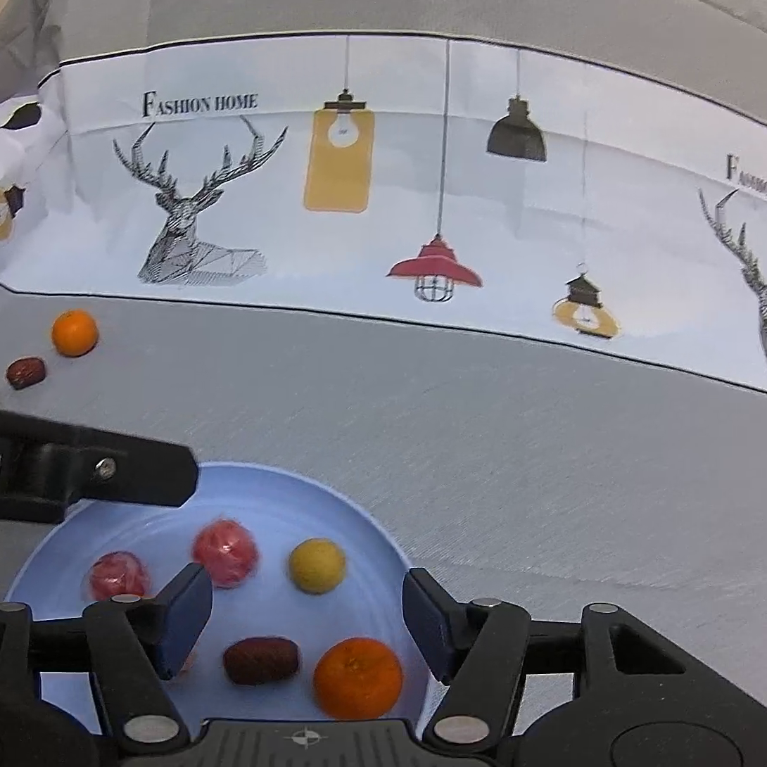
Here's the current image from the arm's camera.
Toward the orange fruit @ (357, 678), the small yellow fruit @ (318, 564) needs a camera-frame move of 0.015 m right, 0.038 m down and 0.045 m back.
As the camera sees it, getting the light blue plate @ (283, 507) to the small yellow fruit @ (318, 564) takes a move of 0.017 m right, 0.023 m down and 0.030 m back.
